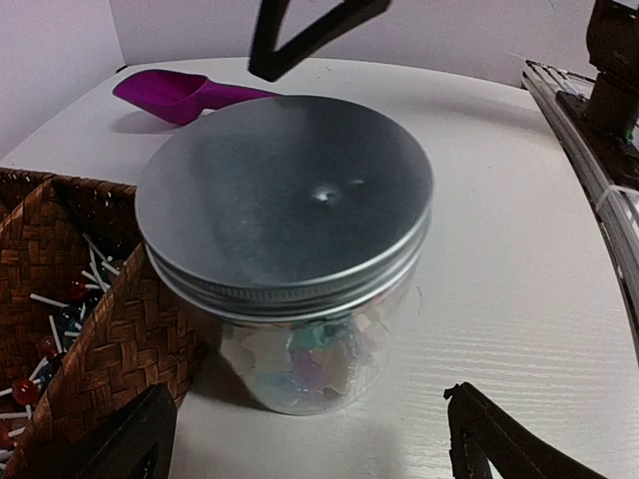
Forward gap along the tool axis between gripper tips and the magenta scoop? 29.7 cm
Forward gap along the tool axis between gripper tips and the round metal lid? 1.8 cm
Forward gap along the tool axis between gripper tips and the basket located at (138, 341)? 1.5 cm
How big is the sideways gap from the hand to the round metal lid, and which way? left by 0.6 cm
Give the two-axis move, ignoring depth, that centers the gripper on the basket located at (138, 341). left by 5.9 cm, then up by 1.0 cm
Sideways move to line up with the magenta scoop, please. left by 15.2 cm
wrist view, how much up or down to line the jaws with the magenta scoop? up by 8.4 cm
